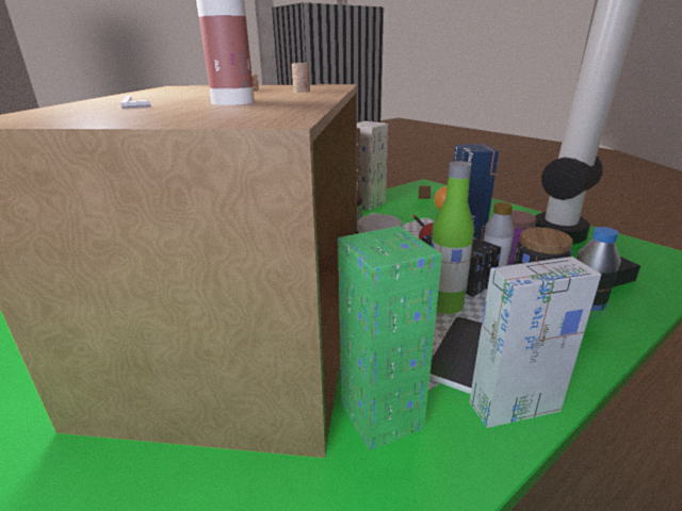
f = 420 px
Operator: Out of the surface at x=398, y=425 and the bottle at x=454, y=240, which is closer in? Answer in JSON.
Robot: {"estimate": "surface at x=398, y=425"}
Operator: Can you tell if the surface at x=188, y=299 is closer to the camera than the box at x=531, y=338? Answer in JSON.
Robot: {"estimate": true}
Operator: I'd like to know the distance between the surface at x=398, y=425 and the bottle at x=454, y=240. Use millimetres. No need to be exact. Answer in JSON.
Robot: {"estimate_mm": 279}
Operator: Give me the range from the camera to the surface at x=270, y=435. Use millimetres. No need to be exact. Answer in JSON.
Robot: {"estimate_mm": 427}
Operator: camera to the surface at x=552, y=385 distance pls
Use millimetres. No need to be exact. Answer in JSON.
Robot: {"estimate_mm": 458}
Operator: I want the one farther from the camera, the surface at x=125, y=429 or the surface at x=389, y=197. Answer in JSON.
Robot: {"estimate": "surface at x=389, y=197"}
